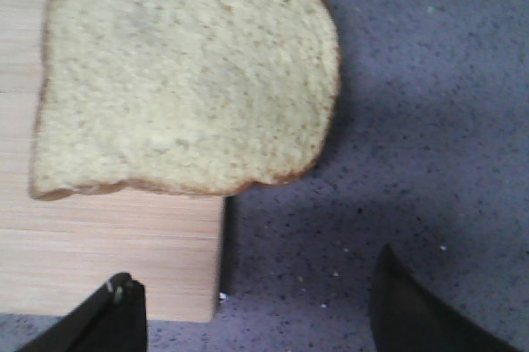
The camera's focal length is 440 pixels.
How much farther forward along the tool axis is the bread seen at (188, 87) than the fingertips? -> 122 millimetres.
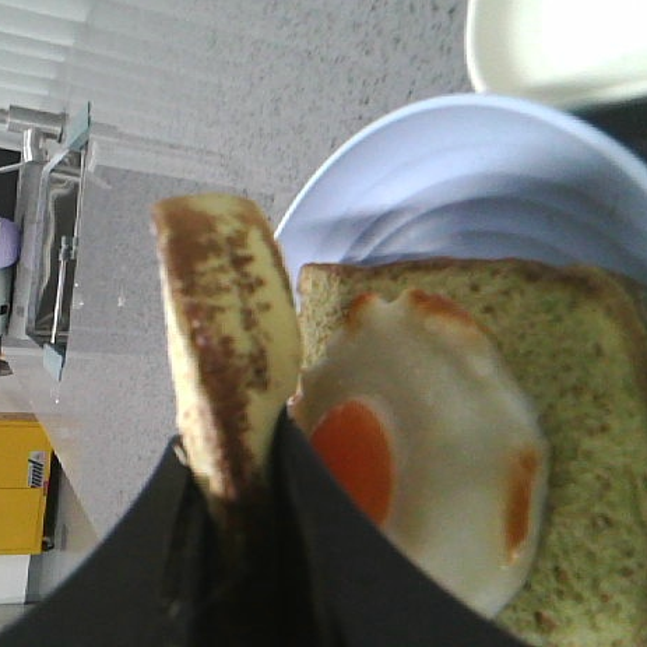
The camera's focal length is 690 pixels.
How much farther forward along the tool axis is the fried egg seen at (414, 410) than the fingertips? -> 49 millimetres.
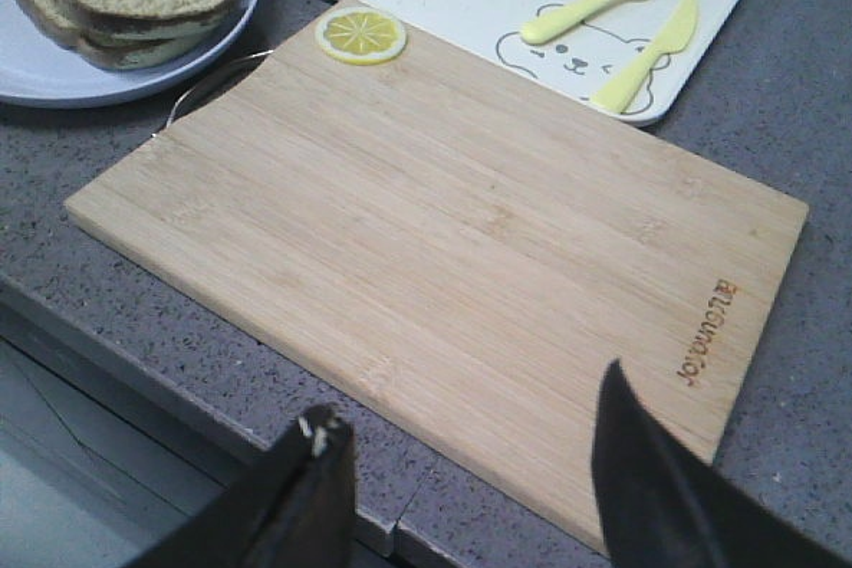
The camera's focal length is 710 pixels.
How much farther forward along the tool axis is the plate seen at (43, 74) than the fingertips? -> 348 millimetres.
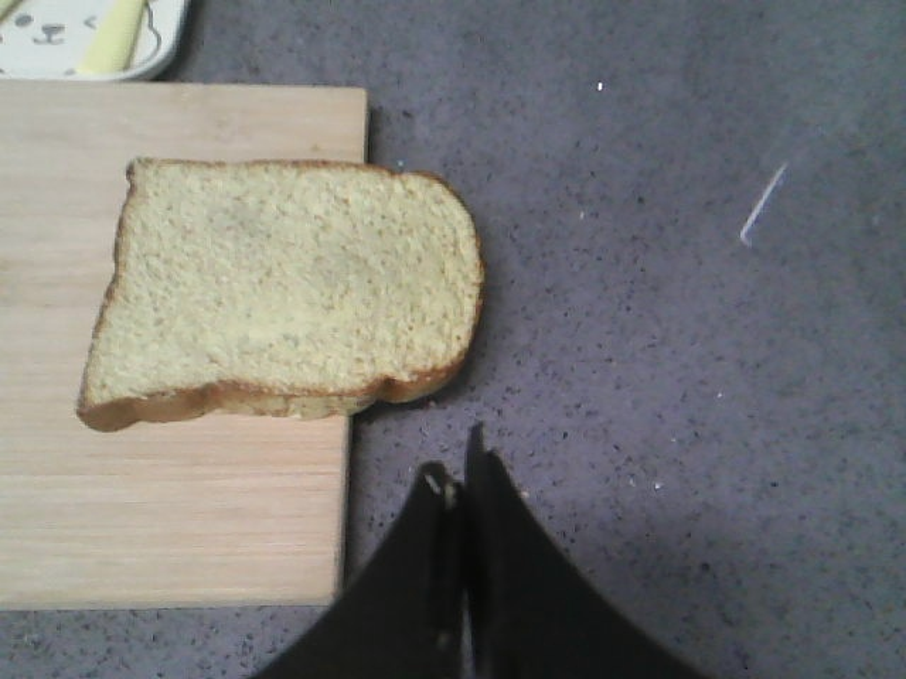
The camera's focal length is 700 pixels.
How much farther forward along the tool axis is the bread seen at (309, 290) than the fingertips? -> 162 millimetres.
